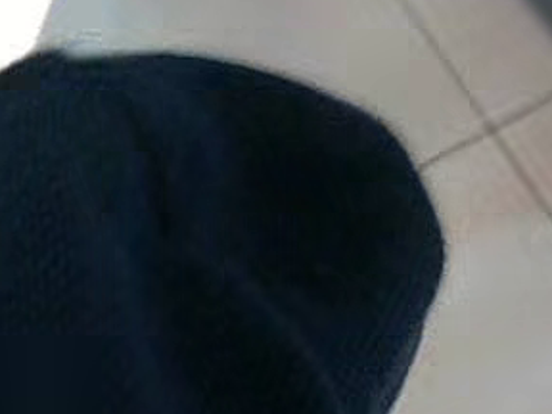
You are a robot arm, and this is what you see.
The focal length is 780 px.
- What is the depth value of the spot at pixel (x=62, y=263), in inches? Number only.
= 2.8
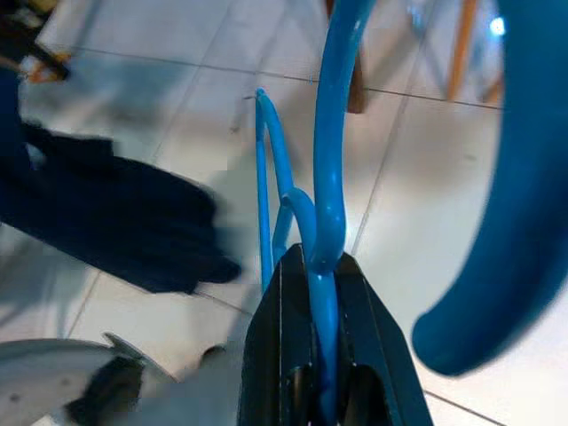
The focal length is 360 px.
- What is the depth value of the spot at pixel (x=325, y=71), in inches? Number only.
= 3.0
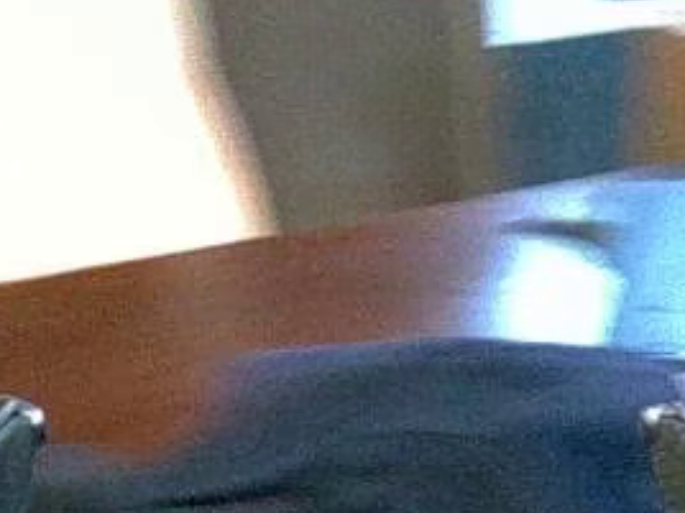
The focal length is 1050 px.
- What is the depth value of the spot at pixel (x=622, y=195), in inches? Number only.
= 21.4
